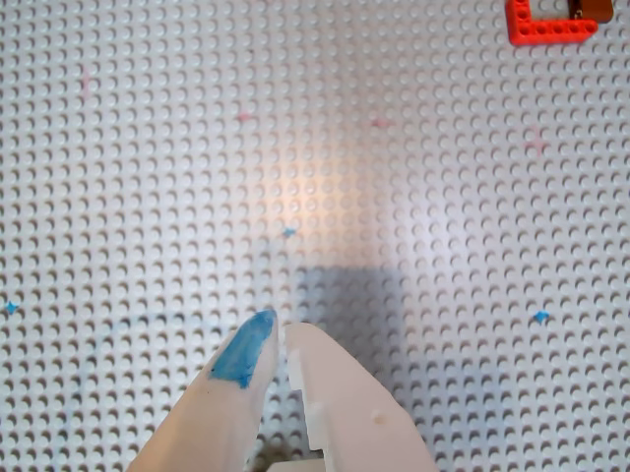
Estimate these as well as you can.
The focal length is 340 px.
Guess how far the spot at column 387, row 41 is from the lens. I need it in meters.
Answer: Around 0.237 meters
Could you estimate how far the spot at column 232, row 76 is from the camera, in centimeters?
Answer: Around 23.7 centimeters
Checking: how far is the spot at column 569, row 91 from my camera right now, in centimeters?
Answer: Around 23.9 centimeters
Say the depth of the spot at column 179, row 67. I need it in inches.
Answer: Around 9.4 inches
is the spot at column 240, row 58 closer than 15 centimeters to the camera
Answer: Nope
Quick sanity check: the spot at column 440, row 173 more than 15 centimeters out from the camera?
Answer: Yep
